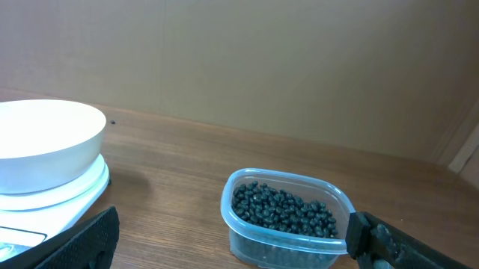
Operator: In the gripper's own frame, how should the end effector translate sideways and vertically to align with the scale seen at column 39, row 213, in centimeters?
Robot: 23.1 cm to the left / 12.9 cm down
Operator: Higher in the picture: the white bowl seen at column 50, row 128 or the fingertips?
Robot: the white bowl seen at column 50, row 128
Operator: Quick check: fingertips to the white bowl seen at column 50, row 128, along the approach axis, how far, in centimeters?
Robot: approximately 27.2 cm
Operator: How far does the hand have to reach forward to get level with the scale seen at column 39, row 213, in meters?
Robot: approximately 0.142 m
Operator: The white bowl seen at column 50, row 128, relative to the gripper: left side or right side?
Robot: left
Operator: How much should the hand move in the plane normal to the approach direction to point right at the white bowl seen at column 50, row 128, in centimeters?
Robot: 29.4 cm to the left / 7.7 cm down
